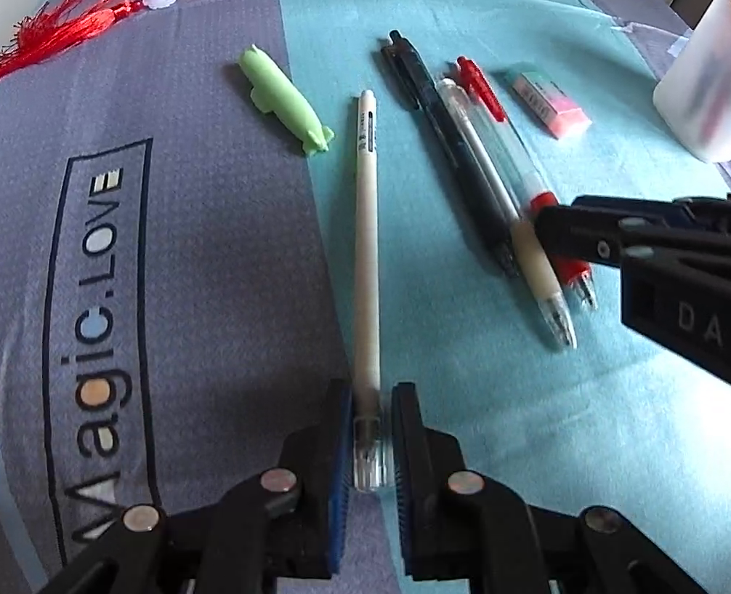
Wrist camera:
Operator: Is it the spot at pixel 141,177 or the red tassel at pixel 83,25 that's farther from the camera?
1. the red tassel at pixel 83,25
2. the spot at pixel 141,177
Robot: 1. the red tassel at pixel 83,25
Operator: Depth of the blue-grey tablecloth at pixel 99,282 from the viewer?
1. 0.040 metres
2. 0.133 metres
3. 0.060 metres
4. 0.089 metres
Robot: 2. 0.133 metres
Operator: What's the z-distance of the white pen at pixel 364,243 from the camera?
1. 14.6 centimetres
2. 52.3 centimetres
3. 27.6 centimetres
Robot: 1. 14.6 centimetres
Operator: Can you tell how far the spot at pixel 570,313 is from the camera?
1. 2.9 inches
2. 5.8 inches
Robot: 2. 5.8 inches
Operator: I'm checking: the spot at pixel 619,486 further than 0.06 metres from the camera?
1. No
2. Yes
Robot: 2. Yes
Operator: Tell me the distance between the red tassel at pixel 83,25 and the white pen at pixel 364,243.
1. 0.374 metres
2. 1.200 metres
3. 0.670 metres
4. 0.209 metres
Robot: 4. 0.209 metres
